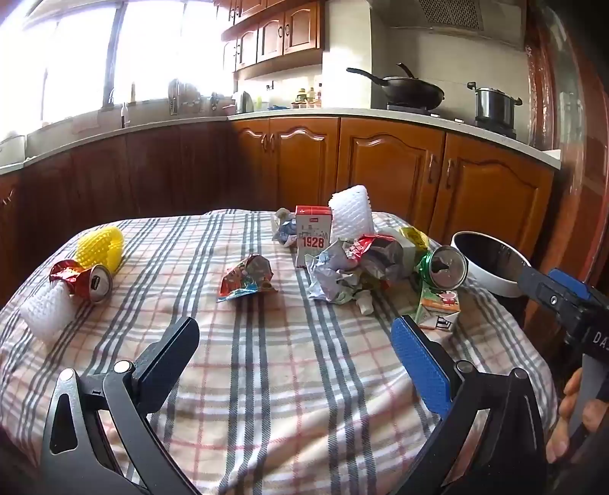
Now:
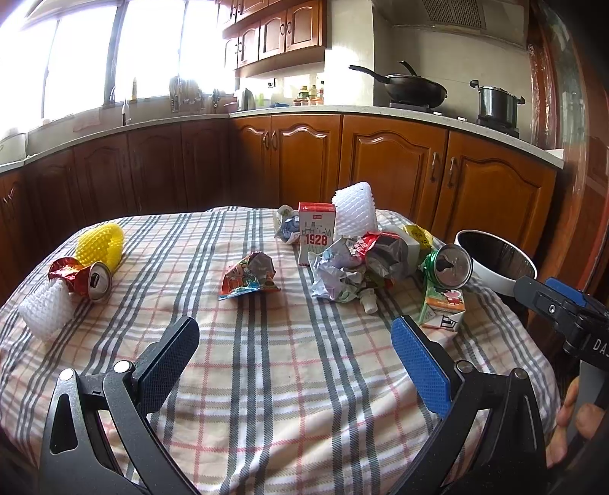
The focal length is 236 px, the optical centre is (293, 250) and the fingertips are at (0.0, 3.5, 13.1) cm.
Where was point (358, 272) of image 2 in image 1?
[354, 274]
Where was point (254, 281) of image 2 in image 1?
[252, 283]
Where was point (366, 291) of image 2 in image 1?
[362, 292]
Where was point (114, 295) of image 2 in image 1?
[115, 297]
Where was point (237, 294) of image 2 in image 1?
[235, 296]
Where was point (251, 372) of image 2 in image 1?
[249, 372]
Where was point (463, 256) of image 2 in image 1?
[458, 258]
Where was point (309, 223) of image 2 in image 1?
[306, 226]
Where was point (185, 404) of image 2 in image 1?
[185, 404]
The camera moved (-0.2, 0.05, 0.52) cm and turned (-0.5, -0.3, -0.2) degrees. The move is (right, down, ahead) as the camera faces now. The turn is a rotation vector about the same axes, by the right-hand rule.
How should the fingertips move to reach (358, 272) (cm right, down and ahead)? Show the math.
In image 1: (354, 274)
Lens distortion: small
Without the rotation = (354, 274) rotated by (0.5, 0.3, 0.2) degrees = (355, 272)
Shift in x = 355 - 358 = -3 px, too small to triangulate
Estimated depth ≈ 24.4 cm
Right of the camera ≈ 6.9 cm
Down from the camera ≈ 2.3 cm
Offset = (right, down, depth) - fingertips = (6.9, 2.3, 24.4) - (0.0, 3.5, 13.1) = (6.9, -1.2, 11.3) cm
Between the fingers? no
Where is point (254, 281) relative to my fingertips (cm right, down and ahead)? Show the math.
In image 1: (252, 283)
Lens distortion: small
Without the rotation = (252, 283) rotated by (0.5, 0.3, 0.2) degrees = (253, 281)
Shift in x = 253 - 254 = -1 px, too small to triangulate
Estimated depth ≈ 25.8 cm
Right of the camera ≈ -4.4 cm
Down from the camera ≈ 3.5 cm
Offset = (right, down, depth) - fingertips = (-4.4, 3.5, 25.8) - (0.0, 3.5, 13.1) = (-4.4, 0.0, 12.7) cm
Between the fingers? no
